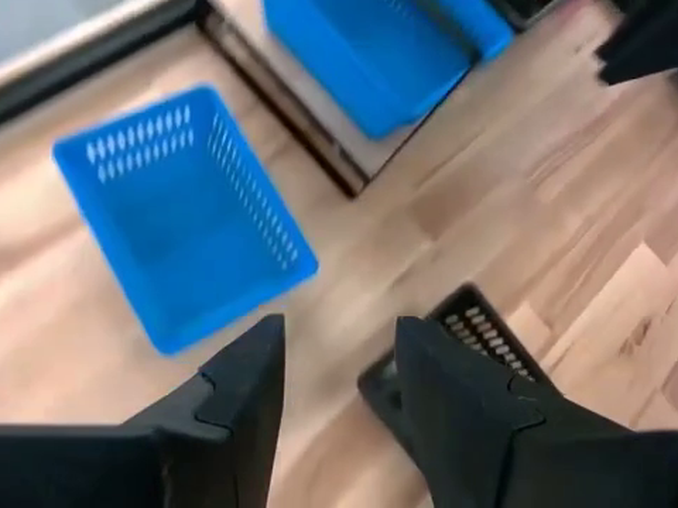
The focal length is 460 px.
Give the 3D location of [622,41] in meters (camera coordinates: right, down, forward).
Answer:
(0.170, -0.128, 0.286)

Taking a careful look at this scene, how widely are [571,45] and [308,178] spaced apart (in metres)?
0.342

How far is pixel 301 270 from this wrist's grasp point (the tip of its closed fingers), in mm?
197

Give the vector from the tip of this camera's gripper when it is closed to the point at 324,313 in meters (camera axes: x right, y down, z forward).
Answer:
(-0.014, 0.026, 0.245)

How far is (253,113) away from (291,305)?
16.5cm

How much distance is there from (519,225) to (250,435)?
405 mm

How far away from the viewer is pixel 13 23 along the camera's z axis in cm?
122.8

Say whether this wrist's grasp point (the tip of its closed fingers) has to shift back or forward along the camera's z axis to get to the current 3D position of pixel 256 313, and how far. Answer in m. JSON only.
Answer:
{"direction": "forward", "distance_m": 0.230}

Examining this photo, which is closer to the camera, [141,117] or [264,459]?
[264,459]

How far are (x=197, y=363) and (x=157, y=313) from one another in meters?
0.045

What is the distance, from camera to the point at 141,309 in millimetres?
263

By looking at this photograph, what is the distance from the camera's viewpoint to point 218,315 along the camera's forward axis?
0.936ft

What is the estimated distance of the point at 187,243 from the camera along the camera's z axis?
336mm

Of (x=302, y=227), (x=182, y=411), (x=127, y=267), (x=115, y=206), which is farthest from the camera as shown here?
(x=302, y=227)

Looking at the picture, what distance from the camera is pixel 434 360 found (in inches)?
3.27

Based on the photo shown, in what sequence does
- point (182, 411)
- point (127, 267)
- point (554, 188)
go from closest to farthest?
point (182, 411) → point (127, 267) → point (554, 188)

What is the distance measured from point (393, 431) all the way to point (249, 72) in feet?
1.018

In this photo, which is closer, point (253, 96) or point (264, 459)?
point (264, 459)

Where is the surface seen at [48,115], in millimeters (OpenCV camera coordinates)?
(-223, -107, 335)

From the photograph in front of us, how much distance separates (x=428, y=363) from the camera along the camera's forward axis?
8.5cm

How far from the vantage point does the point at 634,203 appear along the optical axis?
1.545 feet

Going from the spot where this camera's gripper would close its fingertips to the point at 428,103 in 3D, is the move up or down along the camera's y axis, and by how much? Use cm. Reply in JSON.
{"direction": "up", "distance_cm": 11.6}

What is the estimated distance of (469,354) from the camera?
0.084 m

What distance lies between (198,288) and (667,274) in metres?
0.438

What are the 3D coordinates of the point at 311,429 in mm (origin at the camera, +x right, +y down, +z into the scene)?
(-21, 128, 330)

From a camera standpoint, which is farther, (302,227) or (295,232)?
(302,227)

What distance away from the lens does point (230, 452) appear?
2.13 inches
